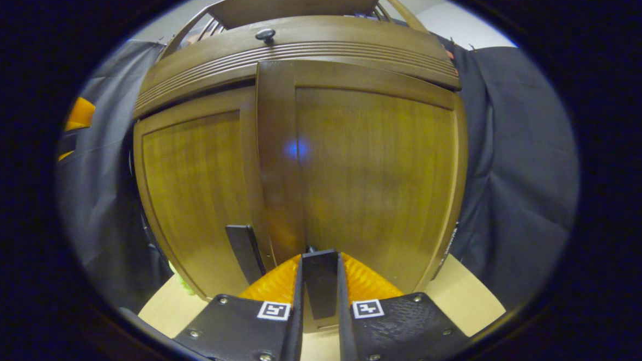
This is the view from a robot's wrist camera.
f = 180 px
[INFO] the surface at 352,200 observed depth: 15.7 cm
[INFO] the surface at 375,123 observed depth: 14.1 cm
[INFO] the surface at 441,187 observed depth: 17.4 cm
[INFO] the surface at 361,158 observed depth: 14.8 cm
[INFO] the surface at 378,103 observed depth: 13.5 cm
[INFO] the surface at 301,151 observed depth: 13.7 cm
